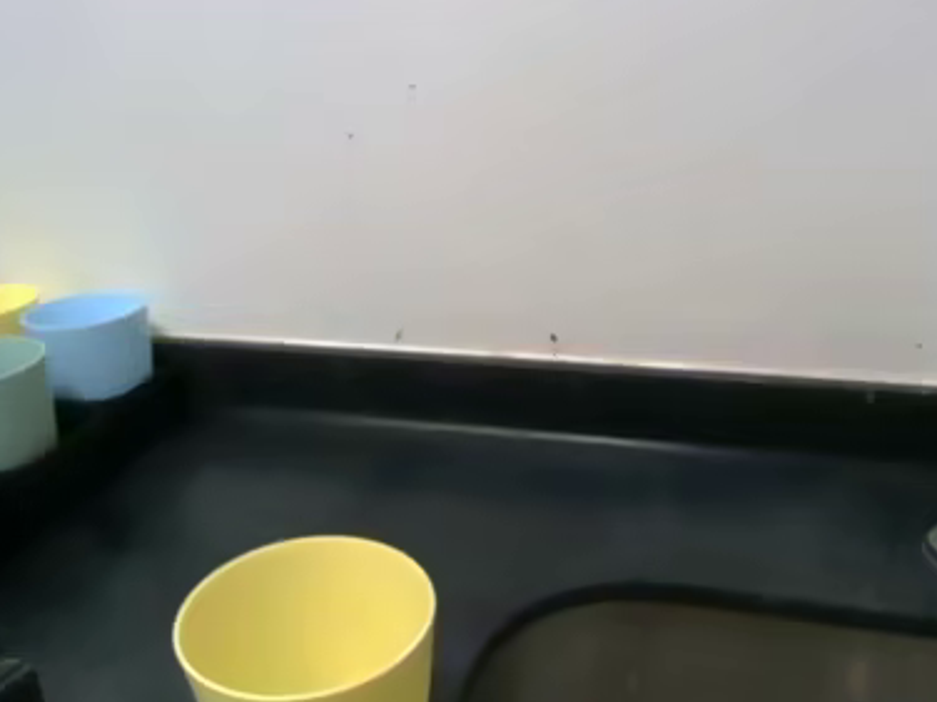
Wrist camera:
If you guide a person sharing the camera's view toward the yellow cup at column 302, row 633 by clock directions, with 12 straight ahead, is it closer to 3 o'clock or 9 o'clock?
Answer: 9 o'clock
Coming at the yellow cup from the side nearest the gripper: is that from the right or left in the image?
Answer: right
